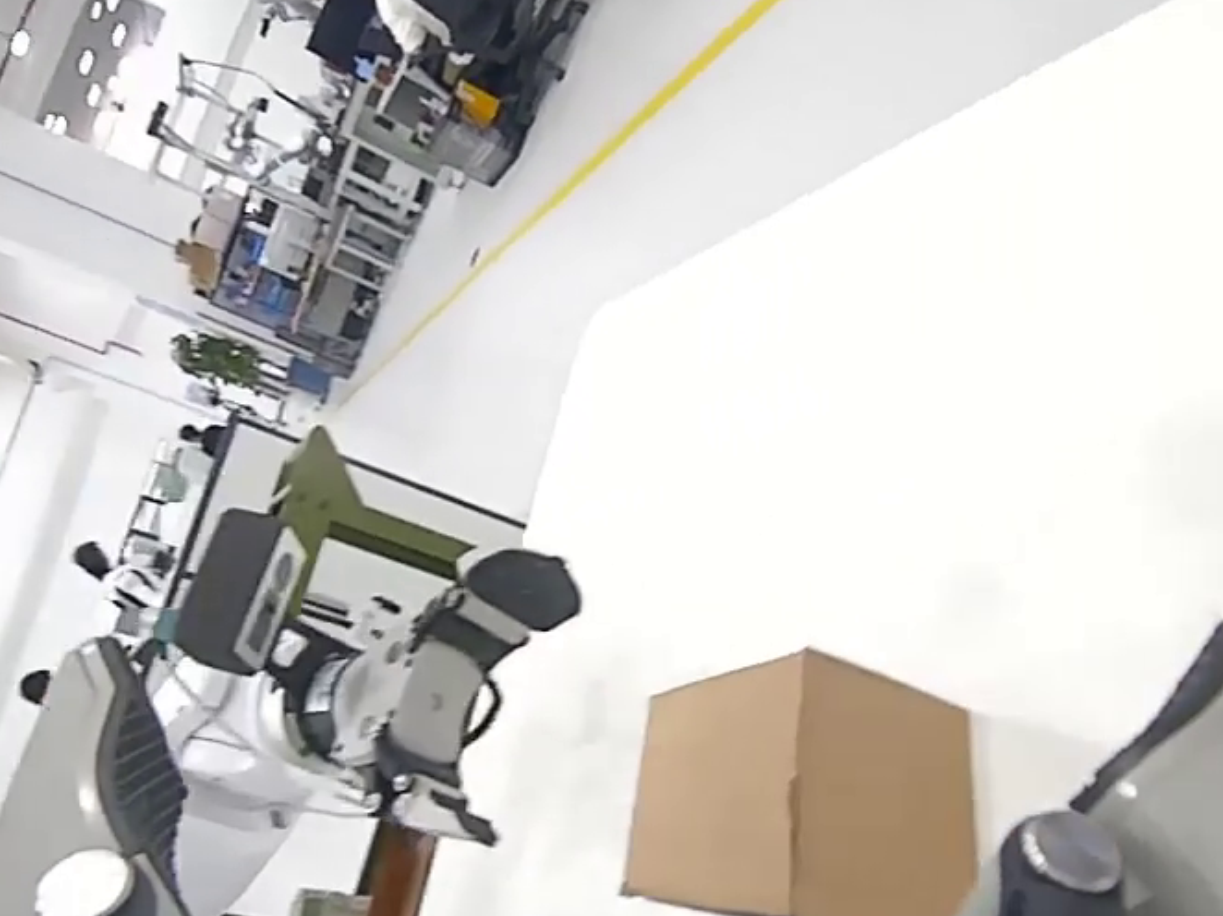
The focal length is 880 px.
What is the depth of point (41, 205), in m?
4.219
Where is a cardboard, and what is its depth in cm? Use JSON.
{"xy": [800, 787], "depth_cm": 27.2}
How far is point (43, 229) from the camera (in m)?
4.241
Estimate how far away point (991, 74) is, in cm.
137.4
